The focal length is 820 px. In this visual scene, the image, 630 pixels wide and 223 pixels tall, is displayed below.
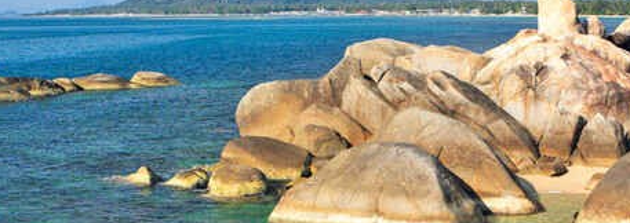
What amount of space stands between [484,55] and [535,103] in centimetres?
553

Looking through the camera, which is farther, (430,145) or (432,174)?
(430,145)

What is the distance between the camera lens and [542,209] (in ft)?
65.6

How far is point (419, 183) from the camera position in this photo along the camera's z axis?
1844 centimetres

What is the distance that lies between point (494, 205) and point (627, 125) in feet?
28.9

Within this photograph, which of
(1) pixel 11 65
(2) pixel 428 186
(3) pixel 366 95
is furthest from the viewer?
(1) pixel 11 65

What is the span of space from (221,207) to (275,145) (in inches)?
151

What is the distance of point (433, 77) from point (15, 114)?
77.4 feet

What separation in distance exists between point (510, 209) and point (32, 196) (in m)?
13.3

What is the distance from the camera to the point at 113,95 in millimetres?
49470

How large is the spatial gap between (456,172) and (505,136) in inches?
186

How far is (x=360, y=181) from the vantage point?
62.6 feet

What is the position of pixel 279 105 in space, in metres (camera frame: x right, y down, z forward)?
(-1.21, -0.21, 29.78)

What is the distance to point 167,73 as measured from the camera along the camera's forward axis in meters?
66.1

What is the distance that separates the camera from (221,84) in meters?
55.1

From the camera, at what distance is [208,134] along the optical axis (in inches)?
1333

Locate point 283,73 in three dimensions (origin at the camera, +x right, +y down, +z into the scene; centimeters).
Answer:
(-221, -277, 6218)

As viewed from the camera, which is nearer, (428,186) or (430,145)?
(428,186)

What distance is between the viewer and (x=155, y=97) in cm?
4820

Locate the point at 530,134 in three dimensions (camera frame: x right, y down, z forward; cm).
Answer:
(691, 71, 2582)

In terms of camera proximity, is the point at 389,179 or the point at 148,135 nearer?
the point at 389,179

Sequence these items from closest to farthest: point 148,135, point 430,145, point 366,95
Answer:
point 430,145, point 366,95, point 148,135

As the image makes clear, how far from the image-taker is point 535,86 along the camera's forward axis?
89.7ft
